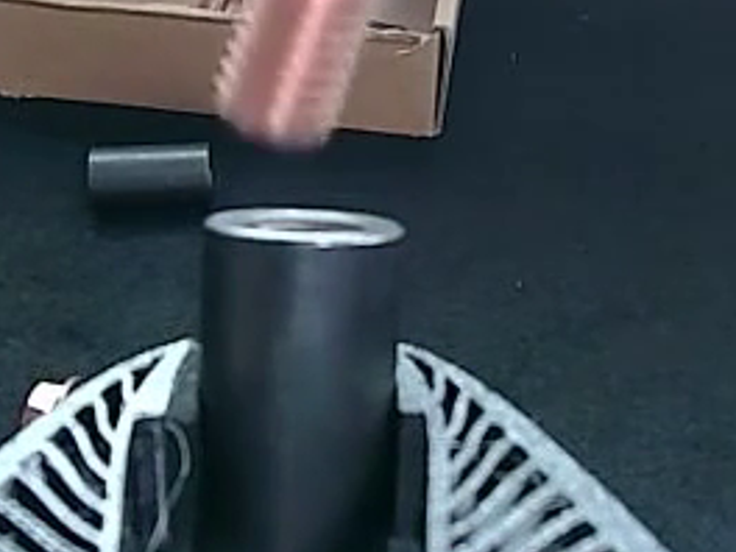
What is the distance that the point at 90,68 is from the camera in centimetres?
39.2

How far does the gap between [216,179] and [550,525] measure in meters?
0.30

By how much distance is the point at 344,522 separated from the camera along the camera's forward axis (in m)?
0.12

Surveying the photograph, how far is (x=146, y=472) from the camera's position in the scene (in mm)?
119

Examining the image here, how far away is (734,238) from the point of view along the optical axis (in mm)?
381

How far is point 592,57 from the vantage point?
17.61 inches

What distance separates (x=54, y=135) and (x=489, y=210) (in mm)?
146

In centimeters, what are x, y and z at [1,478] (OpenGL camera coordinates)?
(-3.1, -1.7, -10.9)

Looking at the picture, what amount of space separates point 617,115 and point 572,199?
0.05 meters

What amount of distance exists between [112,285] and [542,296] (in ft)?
0.41

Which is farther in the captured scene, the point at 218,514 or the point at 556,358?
the point at 556,358

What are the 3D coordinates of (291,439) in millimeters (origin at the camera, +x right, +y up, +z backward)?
(-7, -15, -121)

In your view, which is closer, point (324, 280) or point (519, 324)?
point (324, 280)

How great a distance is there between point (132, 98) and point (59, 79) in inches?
0.94

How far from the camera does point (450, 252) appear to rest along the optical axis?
0.38 m

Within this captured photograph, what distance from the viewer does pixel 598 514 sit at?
106 millimetres

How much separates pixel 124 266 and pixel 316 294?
265 mm

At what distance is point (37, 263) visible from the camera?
0.38 metres

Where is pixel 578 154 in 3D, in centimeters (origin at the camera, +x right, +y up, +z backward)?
(6.8, 3.9, -41.0)

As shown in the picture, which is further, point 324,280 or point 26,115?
point 26,115

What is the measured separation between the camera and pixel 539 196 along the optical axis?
39.6 centimetres
